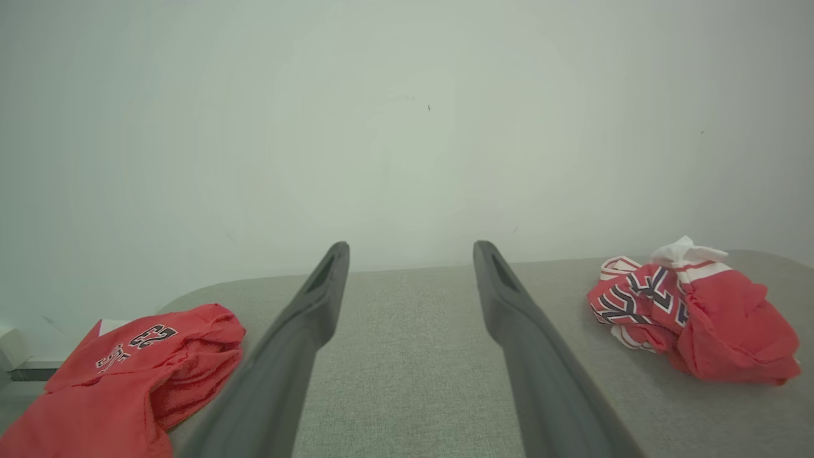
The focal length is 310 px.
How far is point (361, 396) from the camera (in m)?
0.268
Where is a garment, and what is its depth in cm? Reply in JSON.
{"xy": [685, 309], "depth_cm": 25.7}
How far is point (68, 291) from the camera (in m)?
0.640
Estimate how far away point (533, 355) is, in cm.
6.8
